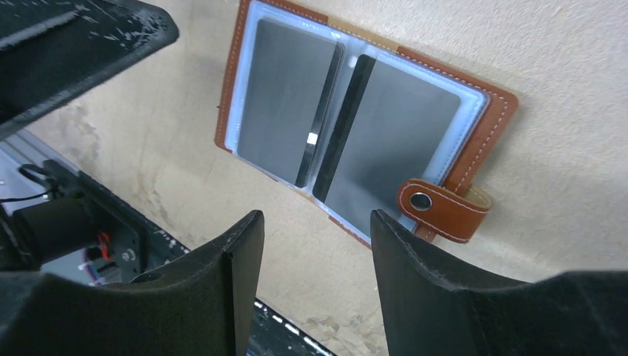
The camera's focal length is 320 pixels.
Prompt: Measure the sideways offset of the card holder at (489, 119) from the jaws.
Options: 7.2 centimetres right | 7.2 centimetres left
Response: 7.2 centimetres right

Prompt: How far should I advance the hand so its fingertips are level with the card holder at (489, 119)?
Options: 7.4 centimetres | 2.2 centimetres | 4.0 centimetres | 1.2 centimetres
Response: 2.2 centimetres

